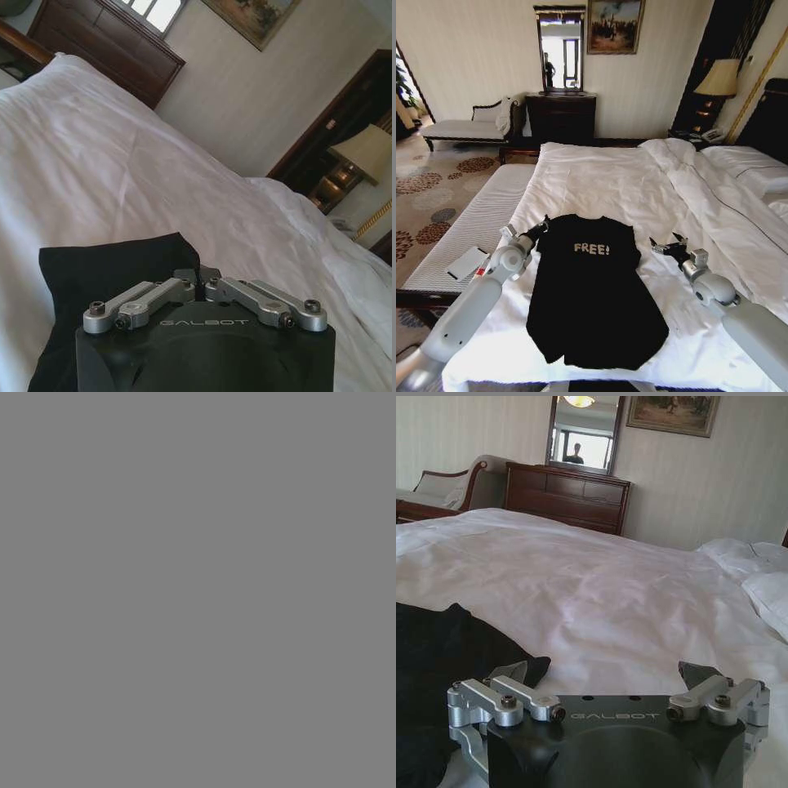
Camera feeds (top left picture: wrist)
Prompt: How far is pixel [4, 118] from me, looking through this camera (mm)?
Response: Approx. 543 millimeters.

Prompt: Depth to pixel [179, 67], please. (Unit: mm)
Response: Approx. 2706 millimeters.

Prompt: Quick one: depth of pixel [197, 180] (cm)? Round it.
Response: Approx. 96 centimeters.

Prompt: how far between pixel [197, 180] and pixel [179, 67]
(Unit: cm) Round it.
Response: Approx. 204 centimeters.

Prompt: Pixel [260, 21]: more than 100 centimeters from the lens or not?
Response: Yes.

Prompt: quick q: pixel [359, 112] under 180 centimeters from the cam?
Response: No.

